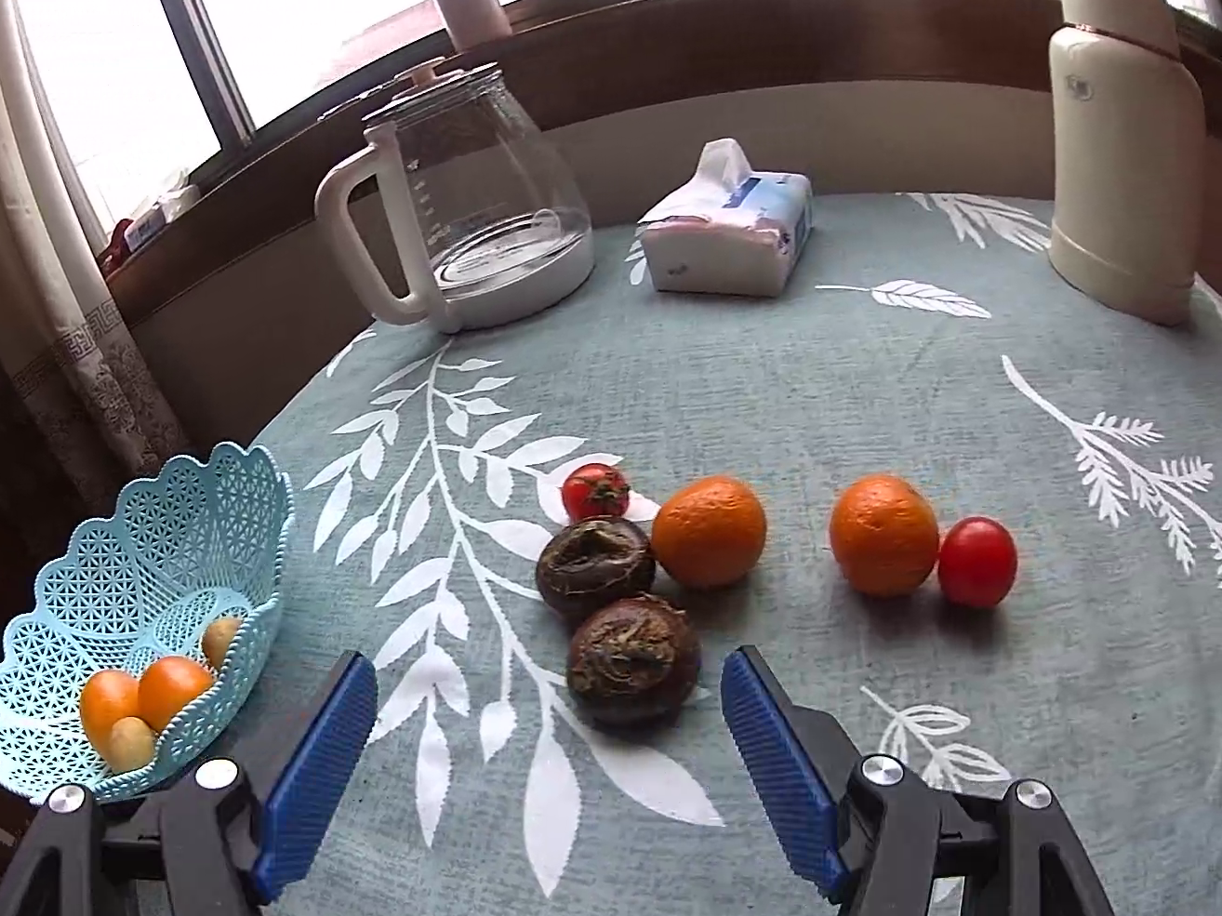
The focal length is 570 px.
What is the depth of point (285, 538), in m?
0.199
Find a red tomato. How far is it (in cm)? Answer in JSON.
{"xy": [975, 565], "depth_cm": 13.7}
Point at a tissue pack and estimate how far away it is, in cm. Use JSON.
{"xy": [732, 230], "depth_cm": 30.3}
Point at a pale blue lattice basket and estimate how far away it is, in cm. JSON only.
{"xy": [190, 549], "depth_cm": 28.9}
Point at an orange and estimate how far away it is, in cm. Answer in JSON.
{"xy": [706, 527], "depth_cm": 17.3}
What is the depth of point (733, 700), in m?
0.108
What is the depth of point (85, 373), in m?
0.679
